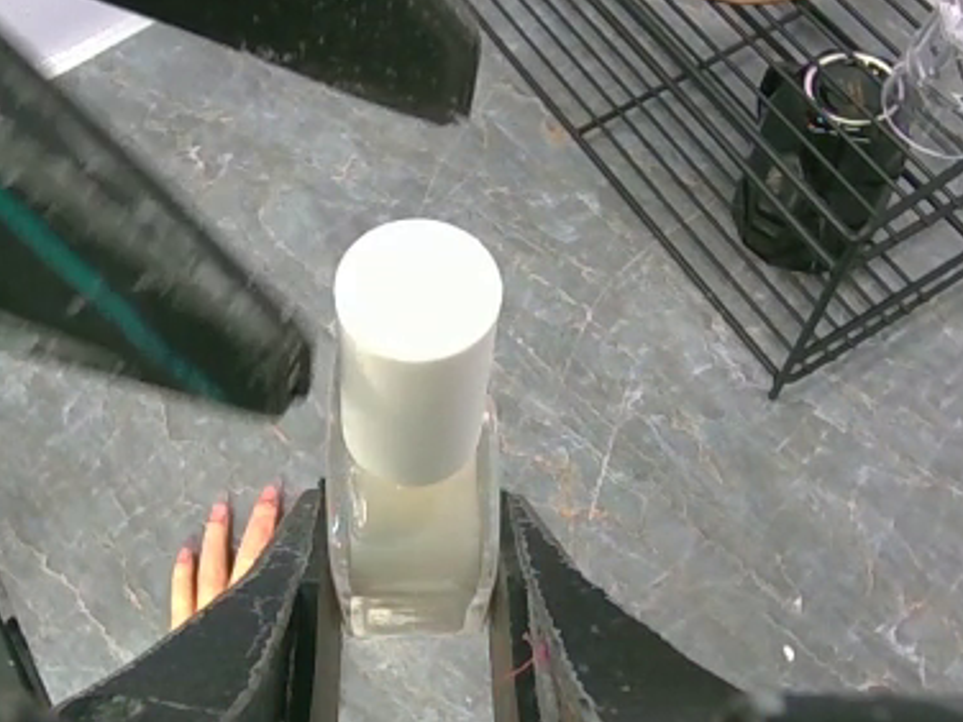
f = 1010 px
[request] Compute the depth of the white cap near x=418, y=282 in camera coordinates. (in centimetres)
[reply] about 9.4 cm
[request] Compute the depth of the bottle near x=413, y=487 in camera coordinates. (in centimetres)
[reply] about 11.6 cm
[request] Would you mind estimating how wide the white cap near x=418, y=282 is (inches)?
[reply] about 0.6 in
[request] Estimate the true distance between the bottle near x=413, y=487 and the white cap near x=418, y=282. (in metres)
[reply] about 0.031 m
